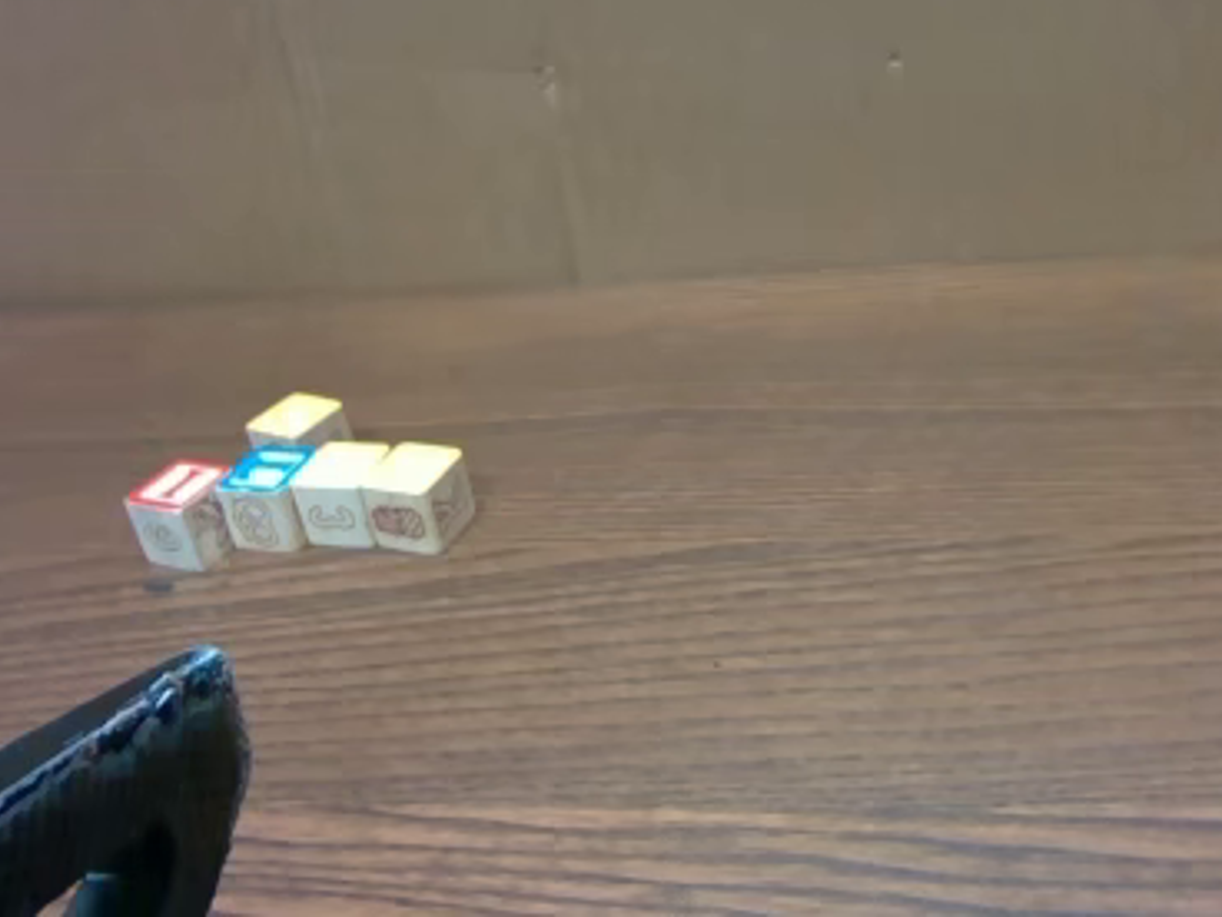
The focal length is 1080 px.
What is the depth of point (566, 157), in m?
0.62
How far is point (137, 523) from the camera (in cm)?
42.2
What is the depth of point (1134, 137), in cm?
58.5
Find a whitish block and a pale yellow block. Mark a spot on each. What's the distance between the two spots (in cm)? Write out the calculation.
Whitish block: pixel (174, 506), depth ≈ 41.3 cm
Pale yellow block: pixel (416, 486), depth ≈ 41.3 cm
Gap across the image ≈ 9.5 cm
Depth gap = 41.3 − 41.3 = 0.0 cm
Straight-line distance = √(gap across the image² + depth gap²) = √(9.5² + 0.0²) = 9.5 cm
